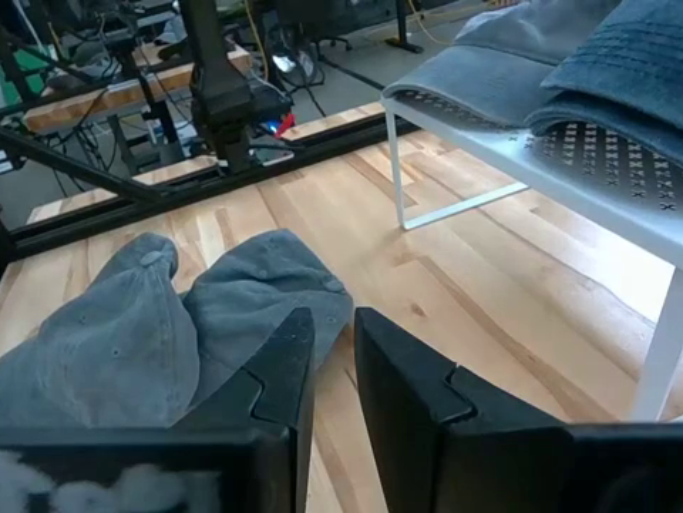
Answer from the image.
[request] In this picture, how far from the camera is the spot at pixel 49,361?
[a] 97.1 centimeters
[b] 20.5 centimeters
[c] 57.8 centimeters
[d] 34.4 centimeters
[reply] d
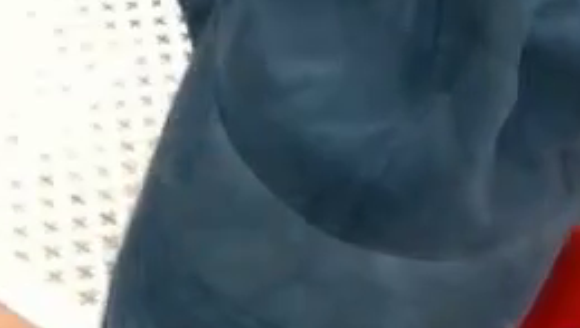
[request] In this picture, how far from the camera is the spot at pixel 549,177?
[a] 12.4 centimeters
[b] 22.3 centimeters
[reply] b
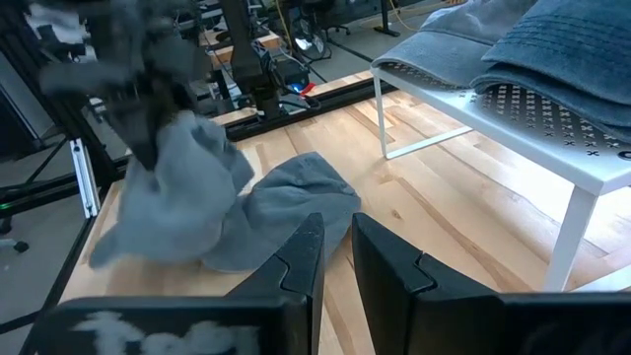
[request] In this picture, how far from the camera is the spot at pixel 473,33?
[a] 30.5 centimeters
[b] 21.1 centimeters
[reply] a
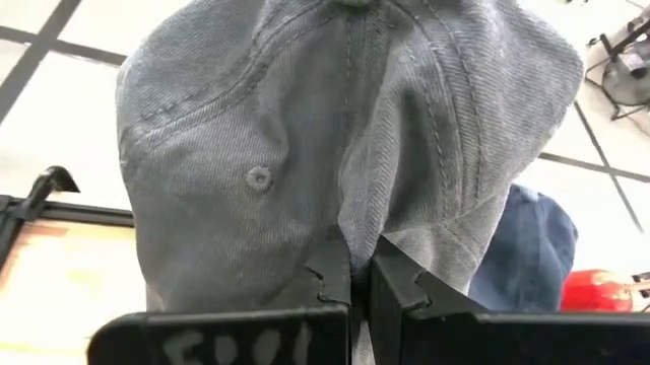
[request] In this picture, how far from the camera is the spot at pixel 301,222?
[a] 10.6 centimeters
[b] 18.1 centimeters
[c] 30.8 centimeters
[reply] a
